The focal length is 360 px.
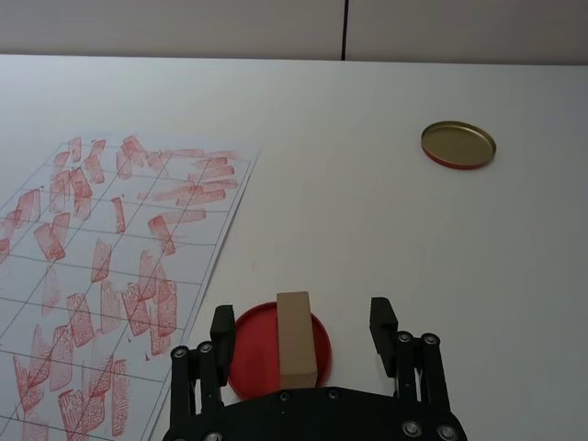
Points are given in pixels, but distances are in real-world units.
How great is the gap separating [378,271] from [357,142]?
14.0 cm

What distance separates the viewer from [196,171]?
32.4cm

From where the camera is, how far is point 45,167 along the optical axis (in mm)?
332

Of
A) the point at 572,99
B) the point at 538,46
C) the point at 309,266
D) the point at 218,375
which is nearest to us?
the point at 218,375

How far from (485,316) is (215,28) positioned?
1.366ft

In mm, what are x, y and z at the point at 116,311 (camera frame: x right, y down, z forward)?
(-117, 61, 242)

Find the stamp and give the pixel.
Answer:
[294,339]

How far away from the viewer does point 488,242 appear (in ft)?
0.879

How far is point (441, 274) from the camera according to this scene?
253 millimetres

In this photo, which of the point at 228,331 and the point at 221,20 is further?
the point at 221,20

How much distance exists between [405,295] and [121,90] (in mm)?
376

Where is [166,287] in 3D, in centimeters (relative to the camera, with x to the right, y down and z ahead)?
(-8.7, 4.6, 25.3)

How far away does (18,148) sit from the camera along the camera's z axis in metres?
0.350

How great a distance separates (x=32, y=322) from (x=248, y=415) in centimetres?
20.6

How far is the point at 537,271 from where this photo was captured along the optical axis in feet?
0.826

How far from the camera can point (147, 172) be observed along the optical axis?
325 mm

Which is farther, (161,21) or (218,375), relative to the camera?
(161,21)

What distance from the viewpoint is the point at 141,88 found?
413 mm
